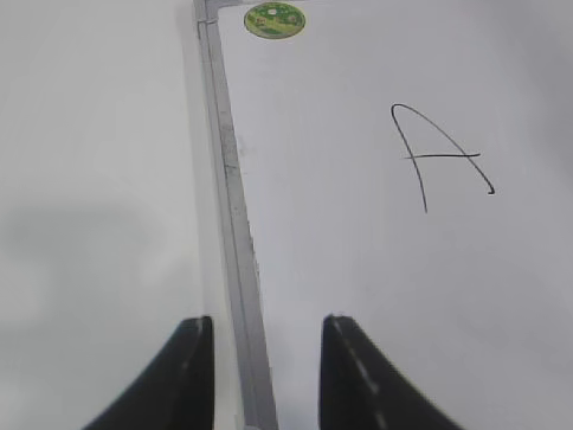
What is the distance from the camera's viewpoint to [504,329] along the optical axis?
1.195 ft

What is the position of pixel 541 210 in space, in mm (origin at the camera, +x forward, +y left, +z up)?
(428, -183, 4)

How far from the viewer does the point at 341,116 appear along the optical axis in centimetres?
47.3

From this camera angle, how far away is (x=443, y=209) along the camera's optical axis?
0.42 metres

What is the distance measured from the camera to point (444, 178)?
0.44 m

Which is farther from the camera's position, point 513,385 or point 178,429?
point 513,385

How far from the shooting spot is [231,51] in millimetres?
513

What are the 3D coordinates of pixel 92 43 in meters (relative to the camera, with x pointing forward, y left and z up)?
(0.505, 0.170, 0.151)

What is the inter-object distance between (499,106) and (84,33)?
365 millimetres

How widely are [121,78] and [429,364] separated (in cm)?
32.7

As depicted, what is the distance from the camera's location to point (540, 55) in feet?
1.80

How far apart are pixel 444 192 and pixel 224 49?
23.0 centimetres

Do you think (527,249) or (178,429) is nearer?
(178,429)

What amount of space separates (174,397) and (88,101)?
0.42 m

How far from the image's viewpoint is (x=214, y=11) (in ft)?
1.80

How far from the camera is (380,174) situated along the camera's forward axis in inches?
17.20

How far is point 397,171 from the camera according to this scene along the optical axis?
440mm

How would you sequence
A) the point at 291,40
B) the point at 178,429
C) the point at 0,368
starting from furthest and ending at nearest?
1. the point at 291,40
2. the point at 0,368
3. the point at 178,429

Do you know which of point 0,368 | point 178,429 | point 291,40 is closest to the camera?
point 178,429

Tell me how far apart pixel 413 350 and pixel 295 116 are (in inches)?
8.24

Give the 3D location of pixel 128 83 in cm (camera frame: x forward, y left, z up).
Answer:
(47.7, 13.1, 10.9)

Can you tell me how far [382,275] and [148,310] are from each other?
151 mm
